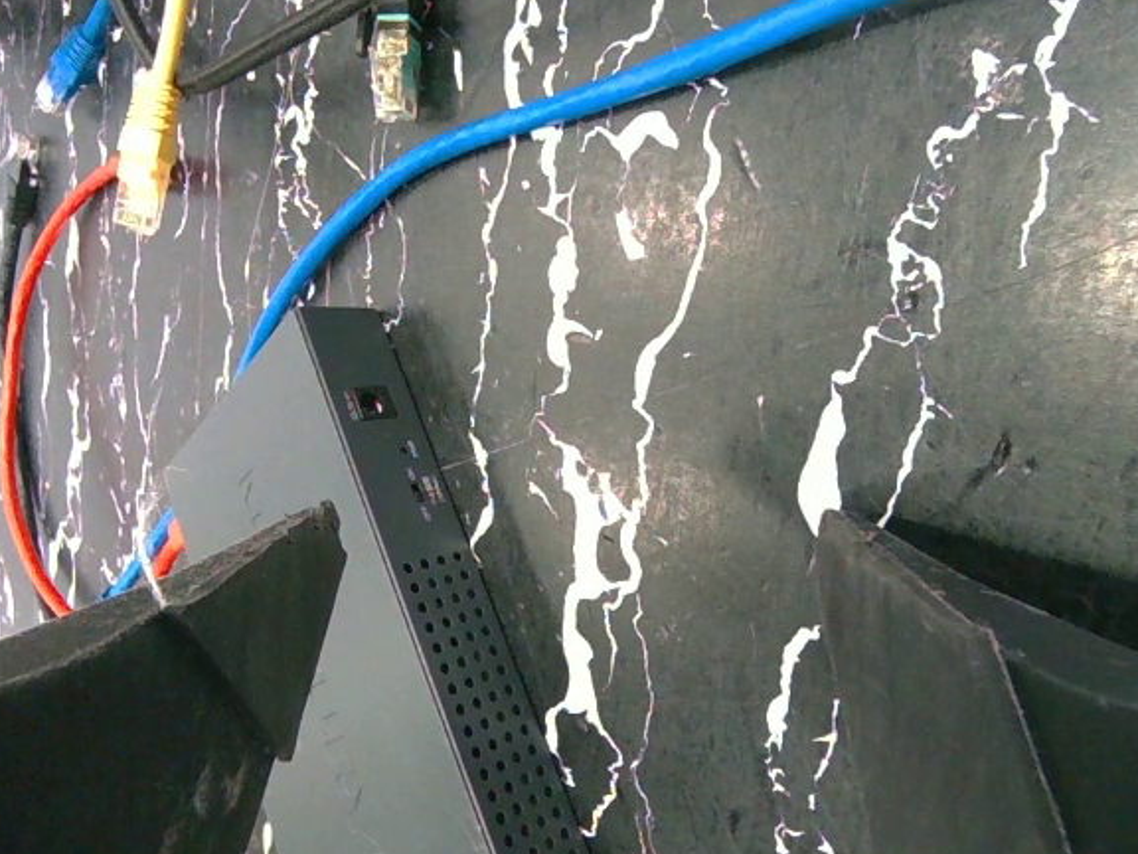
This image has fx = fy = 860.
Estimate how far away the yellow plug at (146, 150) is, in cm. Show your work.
Physical span ≈ 4.5 cm
Edges: (126, 228), (165, 81)
Span in pixels = sqrt((165 - 126)^2 + (228 - 81)^2) = 152 px
Depth = focal length * physical span / span in pixels = 860 * 4.5 / 152 = 25.5 cm
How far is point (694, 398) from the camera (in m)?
0.171
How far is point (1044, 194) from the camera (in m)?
0.127
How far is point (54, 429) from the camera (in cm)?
41.1
